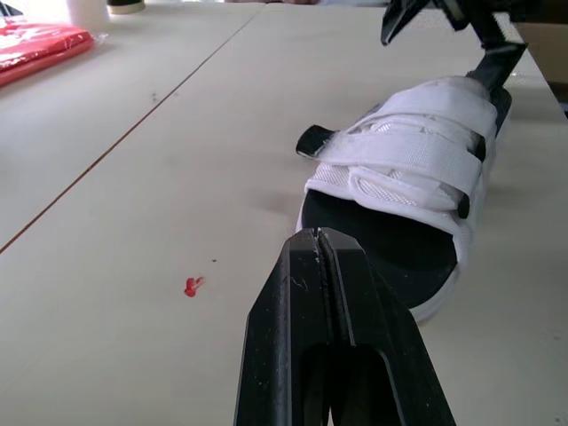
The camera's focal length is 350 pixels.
* **point [391, 144] observed depth (mm):** 176
* **point [463, 207] depth (from camera) (mm):** 159
* **spatial distance point [90, 168] to point [174, 84] (mm):** 154
* **direct distance point [463, 207]–point [372, 304] (mm):** 118
* **point [372, 304] depth (mm):** 62
* **closest between point [90, 168] and point [271, 236]:** point [271, 236]
* **range to point [270, 203] (mm):** 235
